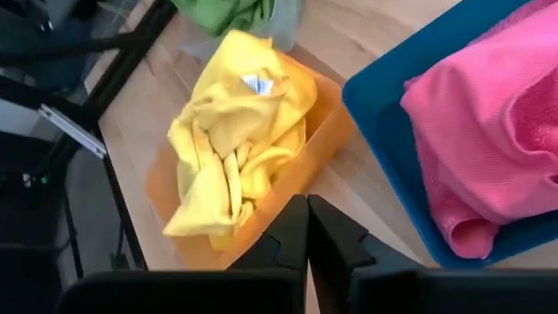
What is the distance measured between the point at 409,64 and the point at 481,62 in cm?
7.1

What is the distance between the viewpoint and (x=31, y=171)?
754mm

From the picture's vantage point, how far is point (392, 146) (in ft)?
1.05

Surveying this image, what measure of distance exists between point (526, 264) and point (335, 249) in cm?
25.6

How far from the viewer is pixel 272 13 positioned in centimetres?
37.5

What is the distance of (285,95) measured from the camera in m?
0.33

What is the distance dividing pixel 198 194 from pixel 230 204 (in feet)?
0.12

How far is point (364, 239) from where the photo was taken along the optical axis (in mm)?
71

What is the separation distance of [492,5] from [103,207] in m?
0.68

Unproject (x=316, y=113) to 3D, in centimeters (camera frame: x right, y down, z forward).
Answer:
(4.7, -5.4, 37.5)

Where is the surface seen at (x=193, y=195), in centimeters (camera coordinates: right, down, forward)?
(-9.2, 4.2, 32.9)

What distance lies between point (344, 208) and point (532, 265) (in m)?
0.16

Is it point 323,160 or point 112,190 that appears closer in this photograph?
point 323,160

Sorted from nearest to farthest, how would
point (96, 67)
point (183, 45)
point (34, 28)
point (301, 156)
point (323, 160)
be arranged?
1. point (301, 156)
2. point (323, 160)
3. point (183, 45)
4. point (96, 67)
5. point (34, 28)

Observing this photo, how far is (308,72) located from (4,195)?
783 millimetres

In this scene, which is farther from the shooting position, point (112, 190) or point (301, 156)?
point (112, 190)

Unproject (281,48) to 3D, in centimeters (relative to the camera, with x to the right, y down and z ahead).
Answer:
(0.3, -15.1, 42.1)

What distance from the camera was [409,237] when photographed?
0.943 ft

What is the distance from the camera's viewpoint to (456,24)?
26.6 cm

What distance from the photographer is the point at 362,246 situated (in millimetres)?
68

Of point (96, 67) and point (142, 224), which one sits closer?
point (142, 224)

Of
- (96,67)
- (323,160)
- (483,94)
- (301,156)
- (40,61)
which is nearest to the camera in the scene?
(483,94)

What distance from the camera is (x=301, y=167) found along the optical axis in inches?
12.56
